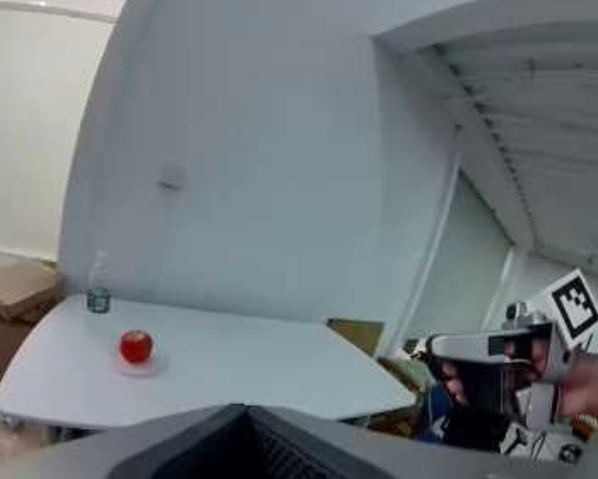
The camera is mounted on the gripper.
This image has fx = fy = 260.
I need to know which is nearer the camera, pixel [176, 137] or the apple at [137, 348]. the apple at [137, 348]
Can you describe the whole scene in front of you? A white table stands against a pale wall, with a red apple on a small plate and a clear bottle with a dark label near its left end. On the right, a hand grips a grey and black device with a black-and-white square marker by it. There are cardboard boxes at the left edge, and part of a dark gripper shows at the bottom of the view.
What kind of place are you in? You're in an indoor room with pale walls and a white ceiling with exposed beams.
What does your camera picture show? It shows a white table with a red apple on a small plate and a clear plastic bottle, while a person's hand holds a gripper-like device on the right.
